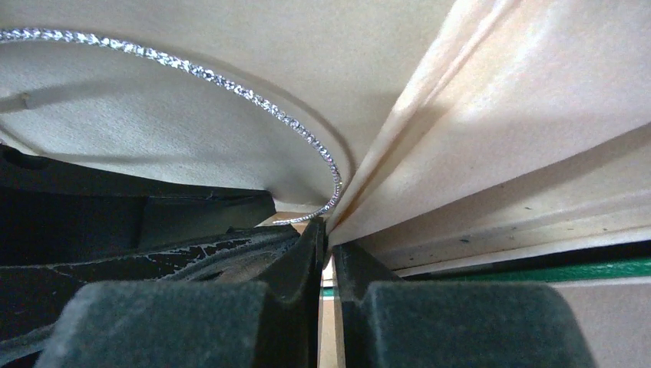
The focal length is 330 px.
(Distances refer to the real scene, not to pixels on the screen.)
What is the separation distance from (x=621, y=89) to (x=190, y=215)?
0.121 metres

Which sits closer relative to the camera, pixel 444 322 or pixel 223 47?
pixel 444 322

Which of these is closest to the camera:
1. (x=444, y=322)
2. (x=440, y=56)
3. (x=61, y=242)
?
(x=444, y=322)

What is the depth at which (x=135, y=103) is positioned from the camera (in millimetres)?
99

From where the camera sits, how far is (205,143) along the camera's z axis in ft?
0.369

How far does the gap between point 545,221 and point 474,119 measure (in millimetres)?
38

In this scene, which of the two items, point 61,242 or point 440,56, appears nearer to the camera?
point 440,56

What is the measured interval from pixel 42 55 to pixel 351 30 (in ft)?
0.268

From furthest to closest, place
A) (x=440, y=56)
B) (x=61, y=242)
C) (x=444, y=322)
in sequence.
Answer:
(x=61, y=242)
(x=440, y=56)
(x=444, y=322)

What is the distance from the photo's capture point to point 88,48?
8.2cm

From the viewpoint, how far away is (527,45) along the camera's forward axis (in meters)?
0.060

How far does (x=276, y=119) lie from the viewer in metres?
0.097

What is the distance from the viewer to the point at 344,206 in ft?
0.373

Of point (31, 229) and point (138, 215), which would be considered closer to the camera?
point (31, 229)

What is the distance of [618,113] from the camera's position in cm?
6.5

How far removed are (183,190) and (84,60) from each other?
4.6 cm

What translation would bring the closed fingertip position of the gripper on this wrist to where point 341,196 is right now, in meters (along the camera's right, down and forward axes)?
(0.005, -0.013, -0.024)

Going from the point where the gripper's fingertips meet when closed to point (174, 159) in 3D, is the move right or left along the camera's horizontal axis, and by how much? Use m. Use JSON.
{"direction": "left", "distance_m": 0.056}

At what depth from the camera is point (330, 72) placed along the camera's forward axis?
0.258 feet

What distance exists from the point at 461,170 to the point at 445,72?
25 mm

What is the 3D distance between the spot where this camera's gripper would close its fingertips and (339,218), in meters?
0.031

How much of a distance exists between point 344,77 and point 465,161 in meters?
0.036

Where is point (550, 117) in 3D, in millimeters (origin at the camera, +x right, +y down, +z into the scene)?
(46, -15, 69)

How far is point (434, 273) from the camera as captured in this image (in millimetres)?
114

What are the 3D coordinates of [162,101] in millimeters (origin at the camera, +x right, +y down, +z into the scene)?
(-49, -26, 97)

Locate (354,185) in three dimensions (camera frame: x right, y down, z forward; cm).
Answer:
(0.7, -0.1, 10.4)
